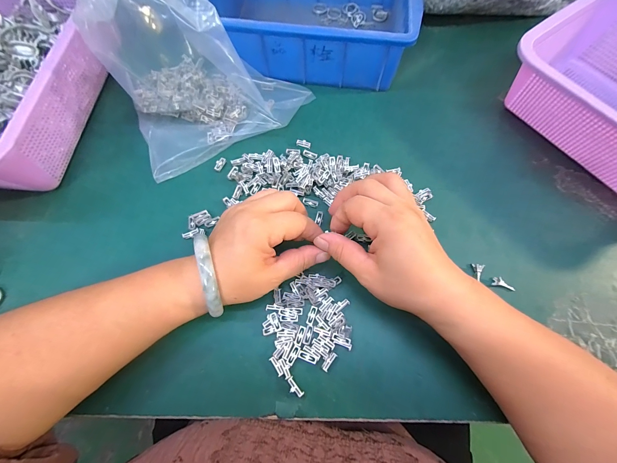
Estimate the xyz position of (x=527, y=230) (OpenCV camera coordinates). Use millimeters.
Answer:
(227, -1, 273)

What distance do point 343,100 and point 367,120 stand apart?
1.68 inches

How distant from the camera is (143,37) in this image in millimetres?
311

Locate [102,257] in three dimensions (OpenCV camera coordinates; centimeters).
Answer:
(-20.5, 2.5, 26.1)

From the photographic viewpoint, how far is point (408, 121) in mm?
319

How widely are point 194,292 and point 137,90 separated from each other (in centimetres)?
27.0

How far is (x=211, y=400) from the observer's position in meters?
0.220

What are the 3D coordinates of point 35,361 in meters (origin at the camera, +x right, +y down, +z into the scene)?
(-0.174, 0.082, 0.167)

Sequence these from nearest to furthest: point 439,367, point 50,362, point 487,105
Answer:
1. point 50,362
2. point 439,367
3. point 487,105

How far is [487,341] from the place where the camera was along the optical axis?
0.577 ft

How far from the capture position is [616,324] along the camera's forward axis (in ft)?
0.785

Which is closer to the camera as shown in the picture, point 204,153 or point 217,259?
point 217,259

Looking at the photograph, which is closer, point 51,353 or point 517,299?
point 51,353

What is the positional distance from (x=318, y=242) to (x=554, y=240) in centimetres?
24.6

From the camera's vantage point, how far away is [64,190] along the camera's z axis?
28.5 centimetres

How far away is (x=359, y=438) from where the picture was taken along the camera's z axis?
8.18 inches

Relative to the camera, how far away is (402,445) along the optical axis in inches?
8.03

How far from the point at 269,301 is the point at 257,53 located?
280 mm

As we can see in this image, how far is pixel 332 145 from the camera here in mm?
312

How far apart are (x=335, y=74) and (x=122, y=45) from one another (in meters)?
0.245

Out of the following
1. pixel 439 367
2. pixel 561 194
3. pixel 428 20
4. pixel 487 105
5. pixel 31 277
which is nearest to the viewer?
pixel 439 367

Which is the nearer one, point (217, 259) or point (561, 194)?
point (217, 259)

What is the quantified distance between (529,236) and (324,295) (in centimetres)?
22.0
